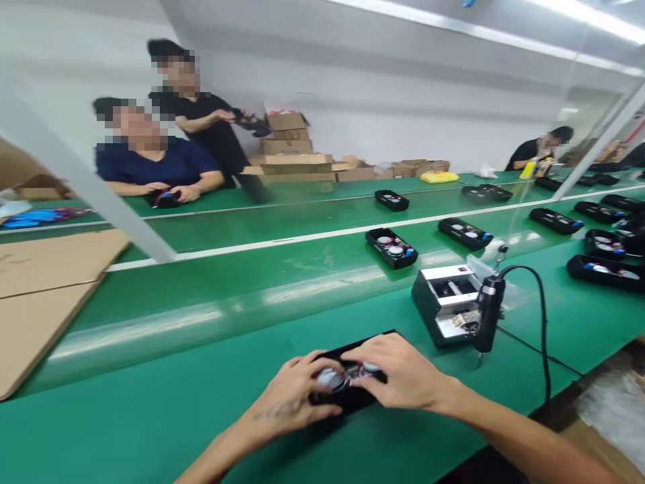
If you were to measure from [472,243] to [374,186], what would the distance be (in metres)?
0.854

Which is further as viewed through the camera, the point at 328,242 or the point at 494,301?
the point at 328,242

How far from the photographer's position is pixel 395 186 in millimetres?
1344

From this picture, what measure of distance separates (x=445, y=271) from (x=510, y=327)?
10.45 inches

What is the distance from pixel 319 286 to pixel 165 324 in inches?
12.42

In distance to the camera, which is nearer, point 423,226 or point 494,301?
point 494,301

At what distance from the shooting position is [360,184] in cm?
139.5

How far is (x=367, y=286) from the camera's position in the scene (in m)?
0.590

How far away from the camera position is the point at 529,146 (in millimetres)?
1614

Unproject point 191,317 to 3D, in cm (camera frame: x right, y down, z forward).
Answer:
(-26.6, 21.6, 56.9)

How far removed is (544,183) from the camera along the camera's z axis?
1235 mm

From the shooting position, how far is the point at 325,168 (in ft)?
3.803

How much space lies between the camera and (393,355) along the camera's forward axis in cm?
27.8

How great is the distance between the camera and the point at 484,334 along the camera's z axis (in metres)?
0.333

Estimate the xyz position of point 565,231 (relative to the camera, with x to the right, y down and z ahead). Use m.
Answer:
(1.105, -0.066, 0.689)

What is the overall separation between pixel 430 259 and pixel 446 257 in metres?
0.068

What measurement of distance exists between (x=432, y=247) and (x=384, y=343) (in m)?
0.596

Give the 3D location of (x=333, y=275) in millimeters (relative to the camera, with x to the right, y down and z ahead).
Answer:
(37, 140, 682)

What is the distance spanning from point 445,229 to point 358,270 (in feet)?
1.472

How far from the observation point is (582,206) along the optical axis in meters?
0.843
